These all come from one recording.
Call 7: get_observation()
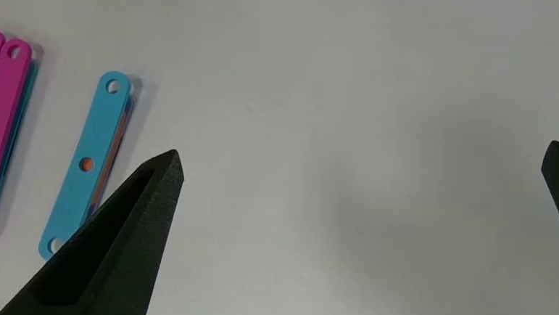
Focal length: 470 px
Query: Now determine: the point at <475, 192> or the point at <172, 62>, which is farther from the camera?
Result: The point at <172, 62>.
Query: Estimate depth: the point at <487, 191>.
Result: 10.1 inches.
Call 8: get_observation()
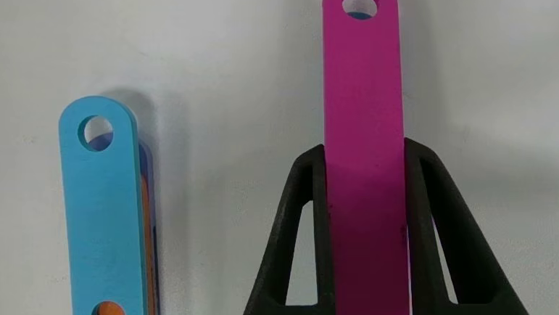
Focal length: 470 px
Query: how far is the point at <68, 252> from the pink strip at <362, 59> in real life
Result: 3.7 inches.
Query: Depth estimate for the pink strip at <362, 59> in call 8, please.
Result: 4.8 inches.
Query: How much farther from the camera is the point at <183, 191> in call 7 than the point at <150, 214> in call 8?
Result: 5.9 inches.
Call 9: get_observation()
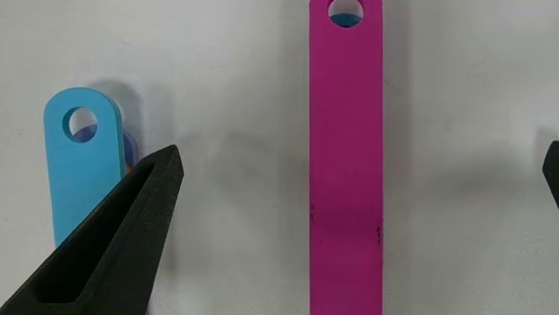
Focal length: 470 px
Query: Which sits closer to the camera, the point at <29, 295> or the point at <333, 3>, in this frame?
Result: The point at <29, 295>.
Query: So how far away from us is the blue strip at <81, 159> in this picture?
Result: 5.1 inches.
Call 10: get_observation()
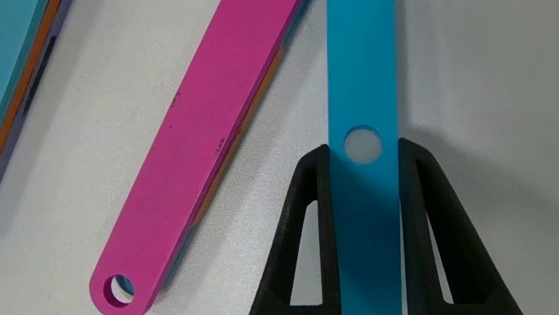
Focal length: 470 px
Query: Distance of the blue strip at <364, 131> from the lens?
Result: 5.0 inches.
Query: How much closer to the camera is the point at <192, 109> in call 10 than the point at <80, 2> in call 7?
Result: 7.9 inches.
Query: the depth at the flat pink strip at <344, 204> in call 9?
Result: 4.8 inches.
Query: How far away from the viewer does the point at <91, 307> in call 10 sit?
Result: 6.1 inches.
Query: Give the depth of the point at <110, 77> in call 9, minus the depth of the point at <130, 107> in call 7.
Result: -6.5 inches.
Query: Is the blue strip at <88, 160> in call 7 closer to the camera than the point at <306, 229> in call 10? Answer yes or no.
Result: No.
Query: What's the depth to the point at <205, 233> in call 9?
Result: 5.5 inches.
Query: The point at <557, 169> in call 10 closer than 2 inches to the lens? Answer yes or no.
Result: No.
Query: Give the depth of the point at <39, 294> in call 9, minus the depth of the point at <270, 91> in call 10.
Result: -2.3 inches.
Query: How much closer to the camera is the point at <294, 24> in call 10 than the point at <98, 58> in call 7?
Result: 7.2 inches.
